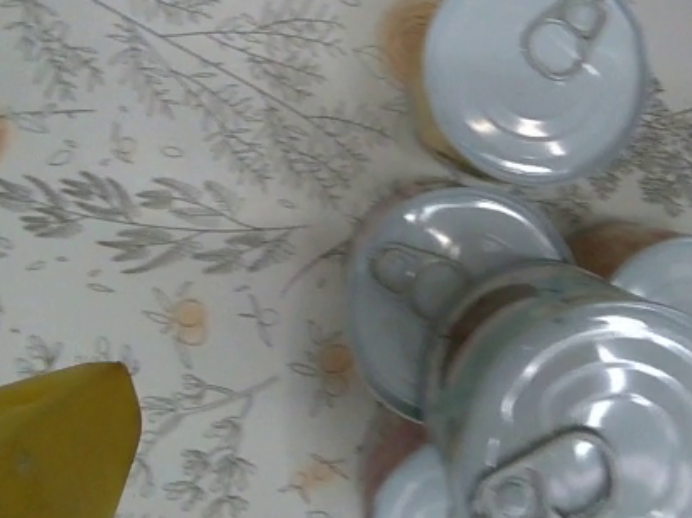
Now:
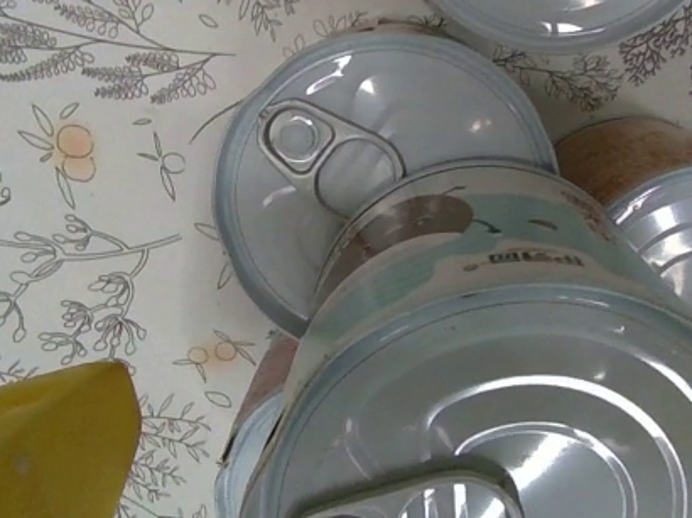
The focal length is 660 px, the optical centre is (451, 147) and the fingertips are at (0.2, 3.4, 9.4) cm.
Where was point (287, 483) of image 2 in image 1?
[470, 461]
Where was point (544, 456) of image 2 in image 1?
[617, 413]
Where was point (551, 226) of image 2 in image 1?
[587, 285]
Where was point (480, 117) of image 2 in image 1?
[513, 236]
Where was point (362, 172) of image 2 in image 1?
[441, 286]
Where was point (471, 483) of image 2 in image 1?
[581, 437]
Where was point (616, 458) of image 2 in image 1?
[660, 407]
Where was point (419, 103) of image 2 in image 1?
[471, 233]
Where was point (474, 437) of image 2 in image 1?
[575, 408]
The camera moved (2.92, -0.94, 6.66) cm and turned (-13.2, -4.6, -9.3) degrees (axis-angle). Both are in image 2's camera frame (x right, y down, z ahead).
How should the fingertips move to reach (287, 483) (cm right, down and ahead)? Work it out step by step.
Same point in image 1: (470, 461)
Lens distortion: small
Without the rotation = (470, 461) rotated by (13.2, 4.6, 9.3) degrees = (484, 294)
Disparity in x = 484 - 287 = 197 px
Pixels from centre = 484 - 451 = 33 px
Depth = (focal length · move right - pixels from centre · move ahead) / disparity = (660 · 2.92 - 33 · 6.66) / 197 = (1927.2 - 219.78) / 197 = 1707.42 / 197 = 8.7 cm
Right of the camera = (x - centre x) · depth / focal length = (287 - 451) · 8.7 / 660 = -2.2 cm
Down from the camera = (y - centre y) · depth / focal length = (483 - 147) · 8.7 / 660 = 4.4 cm
From the fingertips = (right, down, depth) - fingertips = (-2.2, 4.4, 8.7) - (0.2, 3.4, 9.4) = (-2.4, 1.0, -0.7) cm
Would the fingertips close on that exact spot? maybe
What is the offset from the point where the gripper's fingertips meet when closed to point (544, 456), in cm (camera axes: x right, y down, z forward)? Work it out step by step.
Same point in image 1: (617, 413)
Lens distortion: small
Without the rotation = (617, 413) rotated by (13.2, 4.6, 9.3) degrees = (630, 278)
Disparity in y = 278 - 456 = -178 px
Pixels from centre = 278 - 147 = 131 px
Depth = (focal length · move down - pixels from centre · move ahead) / disparity = (660 · (-0.94) - 131 · 6.66) / (-178) = (-620.4 - 872.46) / (-178) = -1492.86 / (-178) = 8.4 cm
Right of the camera = (x - centre x) · depth / focal length = (544 - 451) · 8.4 / 660 = 1.2 cm
Down from the camera = (y - centre y) · depth / focal length = (456 - 147) · 8.4 / 660 = 3.9 cm
From the fingertips = (right, down, depth) - fingertips = (1.2, 3.9, 8.4) - (0.2, 3.4, 9.4) = (1.0, 0.5, -1.0) cm
Would the fingertips close on that exact spot? yes
